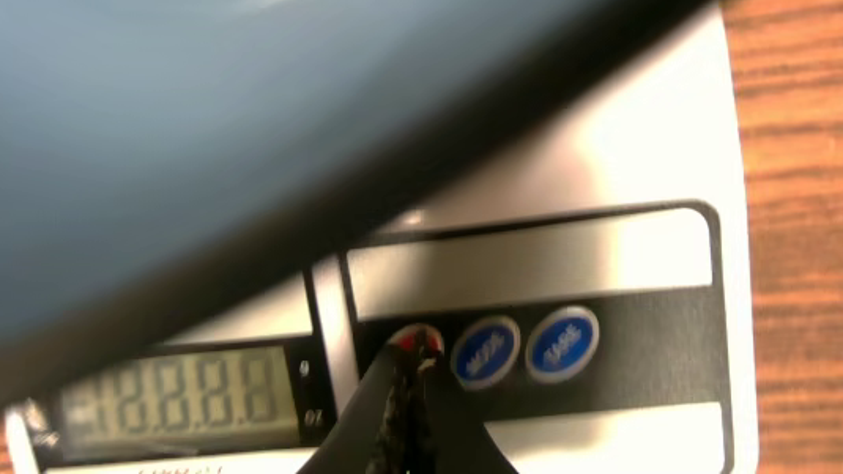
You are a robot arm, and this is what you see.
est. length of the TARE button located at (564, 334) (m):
0.016
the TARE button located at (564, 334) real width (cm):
1.1
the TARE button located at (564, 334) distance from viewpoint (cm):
9.3
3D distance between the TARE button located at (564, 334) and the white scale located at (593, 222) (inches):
0.8
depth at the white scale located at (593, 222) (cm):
9.1
